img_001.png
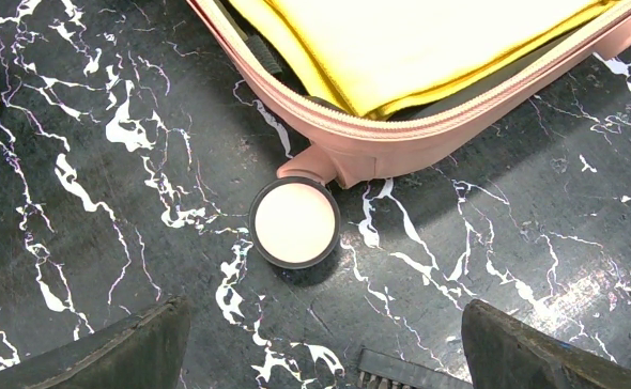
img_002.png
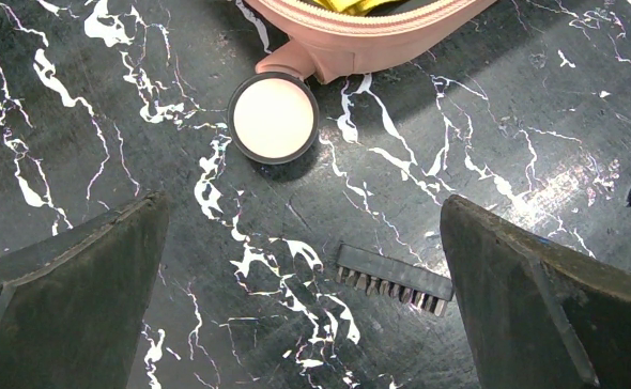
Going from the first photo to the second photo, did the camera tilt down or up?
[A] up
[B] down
[B] down

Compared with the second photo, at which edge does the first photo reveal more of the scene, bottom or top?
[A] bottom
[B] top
[B] top

